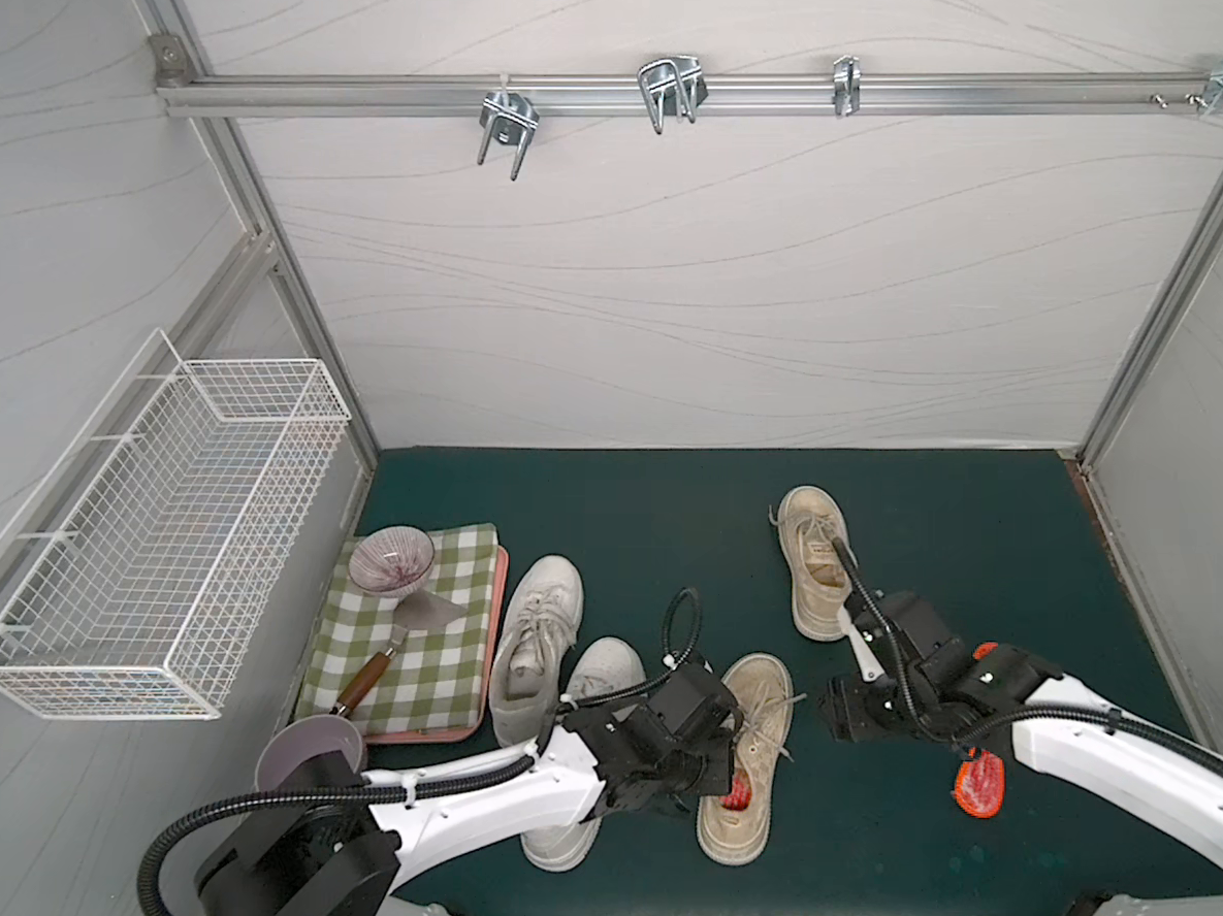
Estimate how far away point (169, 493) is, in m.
0.750
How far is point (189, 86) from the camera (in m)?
0.784
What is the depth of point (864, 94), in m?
0.786
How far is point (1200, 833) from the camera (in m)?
0.475
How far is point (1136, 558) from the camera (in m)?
1.161
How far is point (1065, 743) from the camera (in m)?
0.534
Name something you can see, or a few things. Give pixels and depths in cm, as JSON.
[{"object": "purple saucepan wooden handle", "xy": [287, 754], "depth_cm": 86.8}, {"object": "white wire basket", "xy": [132, 580], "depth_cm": 69.1}, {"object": "metal crossbar rail", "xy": [174, 95], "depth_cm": 78.4}, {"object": "green checkered cloth", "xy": [438, 678], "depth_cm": 97.5}, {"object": "metal clip hook", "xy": [846, 91], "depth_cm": 79.4}]
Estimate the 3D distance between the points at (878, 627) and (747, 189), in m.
0.582
